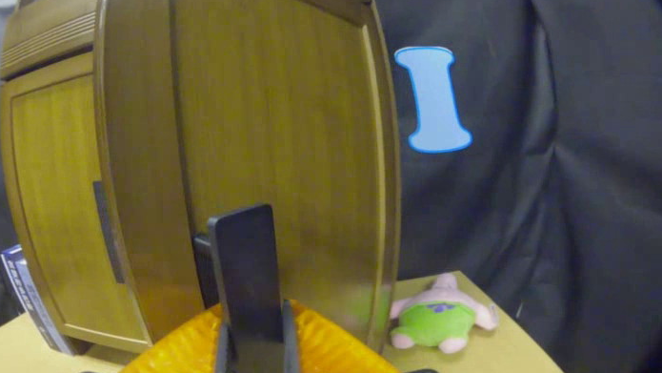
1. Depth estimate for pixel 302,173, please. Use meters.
about 0.216 m
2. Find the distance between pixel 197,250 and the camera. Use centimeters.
about 14.3 cm
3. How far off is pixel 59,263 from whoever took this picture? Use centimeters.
about 30.3 cm
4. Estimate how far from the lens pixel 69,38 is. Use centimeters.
about 24.1 cm
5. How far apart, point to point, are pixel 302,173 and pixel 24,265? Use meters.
about 0.501 m
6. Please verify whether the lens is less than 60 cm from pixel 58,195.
yes
